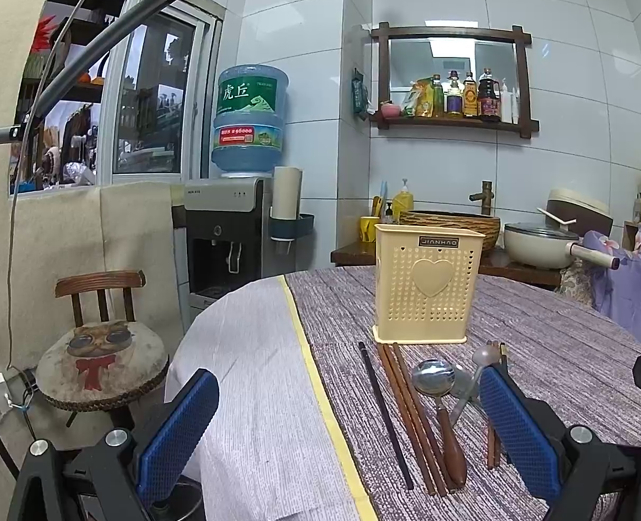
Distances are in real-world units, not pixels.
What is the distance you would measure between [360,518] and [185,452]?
14.8 cm

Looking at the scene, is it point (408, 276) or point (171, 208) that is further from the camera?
point (171, 208)

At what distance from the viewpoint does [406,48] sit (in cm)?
129.4

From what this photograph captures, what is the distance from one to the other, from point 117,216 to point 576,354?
1147 mm

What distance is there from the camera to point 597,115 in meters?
0.97

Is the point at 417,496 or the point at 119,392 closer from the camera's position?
the point at 417,496

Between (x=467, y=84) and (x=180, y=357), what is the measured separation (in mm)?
1429

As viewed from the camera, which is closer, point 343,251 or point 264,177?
point 264,177

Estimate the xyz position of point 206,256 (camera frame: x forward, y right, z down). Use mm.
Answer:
(1119, -412, -19)

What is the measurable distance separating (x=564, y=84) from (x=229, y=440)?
1.73 metres

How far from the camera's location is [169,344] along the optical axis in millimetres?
1074

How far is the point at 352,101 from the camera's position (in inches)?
46.47

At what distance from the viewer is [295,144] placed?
3.869 feet

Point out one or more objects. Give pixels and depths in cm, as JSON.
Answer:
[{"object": "black chopstick", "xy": [386, 415], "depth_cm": 27.0}, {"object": "wooden-handled steel spoon", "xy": [433, 378], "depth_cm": 30.1}, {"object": "small chair", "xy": [104, 354], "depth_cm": 53.8}, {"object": "cream perforated utensil holder", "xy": [425, 286], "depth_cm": 40.0}]

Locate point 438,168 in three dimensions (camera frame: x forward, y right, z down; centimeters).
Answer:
(135.2, 52.4, -42.1)

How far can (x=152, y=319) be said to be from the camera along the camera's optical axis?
1.00m

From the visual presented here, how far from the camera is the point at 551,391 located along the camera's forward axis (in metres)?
0.27

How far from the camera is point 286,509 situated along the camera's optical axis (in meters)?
0.17
